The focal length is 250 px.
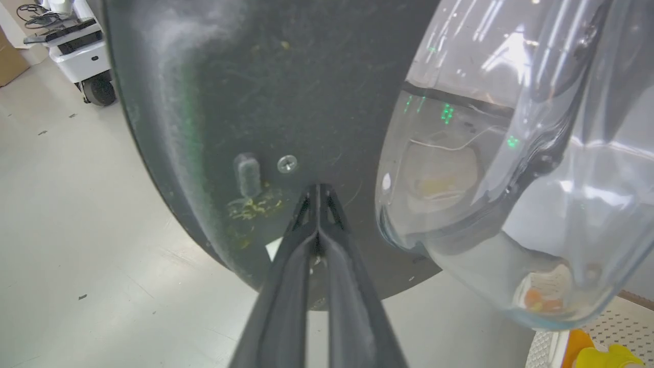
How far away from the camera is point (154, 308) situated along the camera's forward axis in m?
0.596

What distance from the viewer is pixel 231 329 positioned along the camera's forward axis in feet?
1.816

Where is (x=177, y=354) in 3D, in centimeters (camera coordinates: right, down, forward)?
(-31.7, 38.6, 53.2)

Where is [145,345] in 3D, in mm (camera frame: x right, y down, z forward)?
(-393, 374, 539)

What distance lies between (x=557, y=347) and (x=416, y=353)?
23.0cm

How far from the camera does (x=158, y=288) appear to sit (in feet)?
2.068

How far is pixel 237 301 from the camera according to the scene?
605 mm

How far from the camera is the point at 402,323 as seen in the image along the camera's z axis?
51.5cm

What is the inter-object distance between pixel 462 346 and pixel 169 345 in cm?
62.0

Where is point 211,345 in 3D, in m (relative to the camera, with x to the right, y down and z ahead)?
(-0.245, 0.370, 0.542)

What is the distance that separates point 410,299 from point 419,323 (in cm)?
4.9

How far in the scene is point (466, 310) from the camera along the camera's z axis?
506mm

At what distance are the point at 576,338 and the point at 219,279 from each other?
0.746 m

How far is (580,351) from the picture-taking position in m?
0.367

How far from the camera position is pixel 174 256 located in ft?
2.250

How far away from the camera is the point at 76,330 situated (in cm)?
55.1
